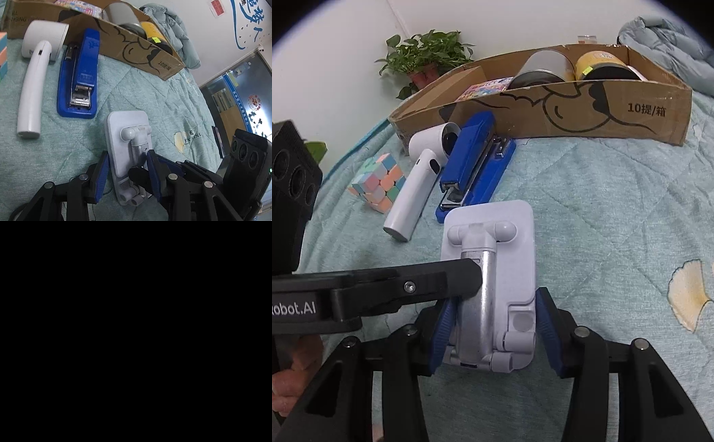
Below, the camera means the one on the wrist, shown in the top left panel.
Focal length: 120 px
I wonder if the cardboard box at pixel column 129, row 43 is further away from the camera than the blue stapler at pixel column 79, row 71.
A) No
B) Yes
B
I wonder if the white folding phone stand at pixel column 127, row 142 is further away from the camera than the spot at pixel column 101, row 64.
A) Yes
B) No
B
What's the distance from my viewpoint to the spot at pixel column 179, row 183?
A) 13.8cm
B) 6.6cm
B
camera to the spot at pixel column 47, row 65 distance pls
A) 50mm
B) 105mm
B
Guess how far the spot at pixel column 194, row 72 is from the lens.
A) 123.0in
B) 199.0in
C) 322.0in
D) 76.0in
D
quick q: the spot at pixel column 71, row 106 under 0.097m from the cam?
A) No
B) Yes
A
